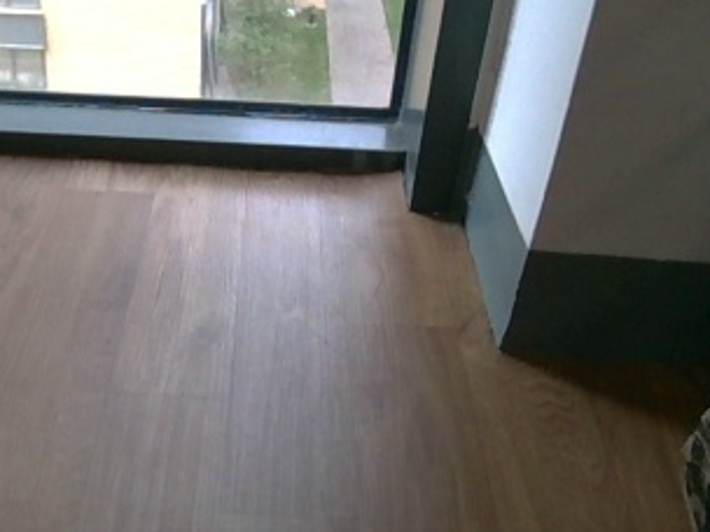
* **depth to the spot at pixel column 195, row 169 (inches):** 45.2
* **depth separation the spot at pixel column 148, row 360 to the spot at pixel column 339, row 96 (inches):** 16.4
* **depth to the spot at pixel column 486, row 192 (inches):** 37.8
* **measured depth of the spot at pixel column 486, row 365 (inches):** 33.9
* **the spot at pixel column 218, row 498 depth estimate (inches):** 27.8
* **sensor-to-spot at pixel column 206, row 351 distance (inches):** 32.9
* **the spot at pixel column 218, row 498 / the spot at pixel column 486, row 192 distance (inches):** 16.8
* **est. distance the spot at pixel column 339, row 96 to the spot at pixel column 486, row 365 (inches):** 19.9
